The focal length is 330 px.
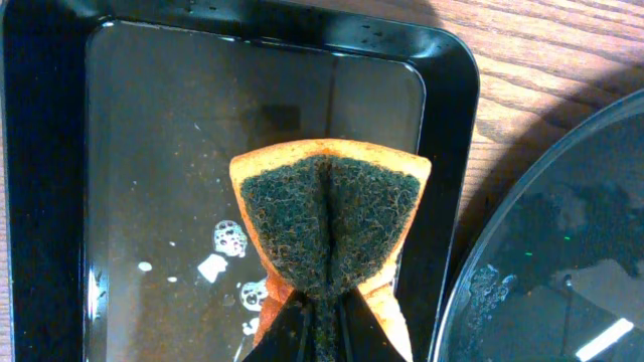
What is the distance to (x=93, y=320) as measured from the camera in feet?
0.567

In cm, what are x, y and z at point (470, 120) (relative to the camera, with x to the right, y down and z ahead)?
(6.6, -2.8, 14.9)

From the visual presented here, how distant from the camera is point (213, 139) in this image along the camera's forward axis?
16.7cm

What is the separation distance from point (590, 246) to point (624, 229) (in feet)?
0.090

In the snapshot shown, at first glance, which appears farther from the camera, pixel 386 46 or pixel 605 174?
pixel 605 174

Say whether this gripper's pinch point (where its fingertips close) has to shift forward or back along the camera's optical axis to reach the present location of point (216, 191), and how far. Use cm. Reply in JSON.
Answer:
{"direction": "forward", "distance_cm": 7.7}

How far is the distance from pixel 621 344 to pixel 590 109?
177mm

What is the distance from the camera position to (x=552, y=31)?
0.628 feet

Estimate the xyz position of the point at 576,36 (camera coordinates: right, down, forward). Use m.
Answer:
(0.151, -0.087, 0.194)

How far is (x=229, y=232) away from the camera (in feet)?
0.582

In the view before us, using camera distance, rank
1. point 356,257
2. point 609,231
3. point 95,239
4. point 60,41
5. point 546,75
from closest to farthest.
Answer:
1. point 356,257
2. point 60,41
3. point 95,239
4. point 546,75
5. point 609,231

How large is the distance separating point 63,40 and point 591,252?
322 mm

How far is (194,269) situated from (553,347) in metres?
0.250

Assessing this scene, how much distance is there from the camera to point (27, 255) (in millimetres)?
132

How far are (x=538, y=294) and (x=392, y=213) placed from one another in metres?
0.195

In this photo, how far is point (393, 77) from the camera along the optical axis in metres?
0.177

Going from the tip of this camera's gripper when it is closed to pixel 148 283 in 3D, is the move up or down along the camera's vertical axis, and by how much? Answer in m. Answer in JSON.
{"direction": "down", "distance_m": 0.021}

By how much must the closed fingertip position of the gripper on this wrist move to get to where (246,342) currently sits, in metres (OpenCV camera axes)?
(-0.045, 0.060, 0.095)

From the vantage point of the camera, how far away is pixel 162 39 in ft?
0.509

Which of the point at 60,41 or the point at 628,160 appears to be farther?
the point at 628,160

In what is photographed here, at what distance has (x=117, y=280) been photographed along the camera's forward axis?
172mm

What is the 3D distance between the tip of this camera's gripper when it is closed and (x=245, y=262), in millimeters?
98

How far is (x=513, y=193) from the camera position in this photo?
184 millimetres

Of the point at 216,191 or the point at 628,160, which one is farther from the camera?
the point at 628,160

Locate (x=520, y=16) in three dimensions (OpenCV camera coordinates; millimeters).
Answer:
(113, -95, 186)

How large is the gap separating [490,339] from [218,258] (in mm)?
187

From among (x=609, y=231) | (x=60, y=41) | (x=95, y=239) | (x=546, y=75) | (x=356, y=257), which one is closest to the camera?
(x=356, y=257)
